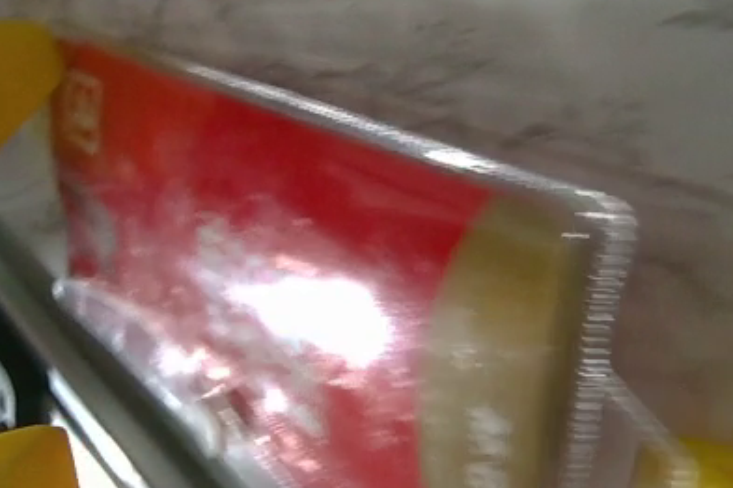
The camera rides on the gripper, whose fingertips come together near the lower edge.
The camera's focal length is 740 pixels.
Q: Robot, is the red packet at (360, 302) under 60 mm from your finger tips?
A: Yes.
